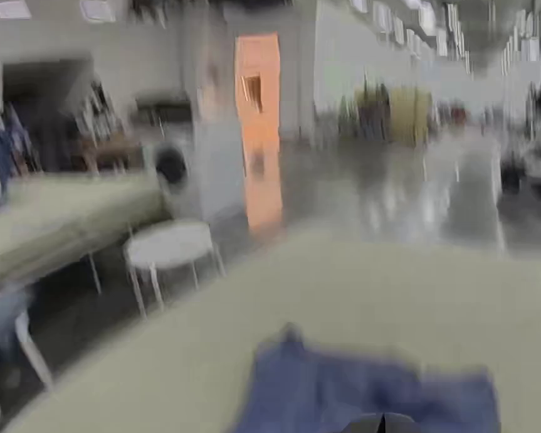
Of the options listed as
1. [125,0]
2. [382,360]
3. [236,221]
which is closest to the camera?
[382,360]

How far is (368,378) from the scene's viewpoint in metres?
0.465

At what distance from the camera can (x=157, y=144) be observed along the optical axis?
8.931 feet

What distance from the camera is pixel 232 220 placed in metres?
2.882

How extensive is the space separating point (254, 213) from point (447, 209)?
1.693 metres

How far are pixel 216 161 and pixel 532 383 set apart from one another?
97.47 inches

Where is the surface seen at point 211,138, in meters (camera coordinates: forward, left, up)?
(2.555, 0.437, 0.551)

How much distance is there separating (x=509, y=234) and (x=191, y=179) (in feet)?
7.930

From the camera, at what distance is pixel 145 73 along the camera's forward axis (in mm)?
6844

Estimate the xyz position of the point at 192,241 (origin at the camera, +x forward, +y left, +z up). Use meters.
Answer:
(1.237, 0.274, -0.080)

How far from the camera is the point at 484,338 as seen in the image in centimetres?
53.4

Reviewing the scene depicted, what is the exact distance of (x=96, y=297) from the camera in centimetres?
188.8

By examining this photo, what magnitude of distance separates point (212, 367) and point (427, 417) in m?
0.355

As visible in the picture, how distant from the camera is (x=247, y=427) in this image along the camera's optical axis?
431 millimetres

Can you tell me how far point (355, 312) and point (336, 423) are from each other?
0.954 ft

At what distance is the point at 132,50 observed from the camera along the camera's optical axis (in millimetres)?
6538

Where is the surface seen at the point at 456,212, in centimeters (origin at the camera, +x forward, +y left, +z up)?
(283.0, -161.0, 6.5)

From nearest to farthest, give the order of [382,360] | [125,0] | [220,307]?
1. [382,360]
2. [220,307]
3. [125,0]

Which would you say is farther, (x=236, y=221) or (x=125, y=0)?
(x=125, y=0)

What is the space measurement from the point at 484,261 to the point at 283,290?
550mm

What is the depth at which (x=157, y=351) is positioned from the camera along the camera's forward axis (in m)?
0.630

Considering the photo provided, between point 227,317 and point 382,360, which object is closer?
point 382,360

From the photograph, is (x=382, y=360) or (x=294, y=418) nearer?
(x=294, y=418)
